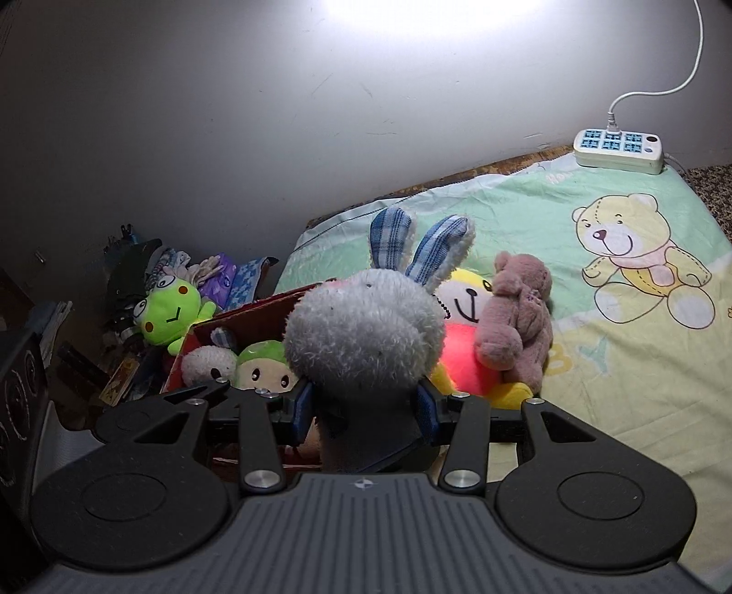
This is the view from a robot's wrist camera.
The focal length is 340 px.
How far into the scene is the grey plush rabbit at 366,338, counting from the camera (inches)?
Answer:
~4.7 in.
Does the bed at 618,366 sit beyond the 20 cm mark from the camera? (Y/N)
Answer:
Y.
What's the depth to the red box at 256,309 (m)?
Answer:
~0.393 m.
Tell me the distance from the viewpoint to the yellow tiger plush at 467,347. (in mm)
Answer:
~297 mm.
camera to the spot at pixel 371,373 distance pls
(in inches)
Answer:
~4.7 in.
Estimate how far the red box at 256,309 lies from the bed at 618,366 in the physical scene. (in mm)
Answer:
~407 mm.
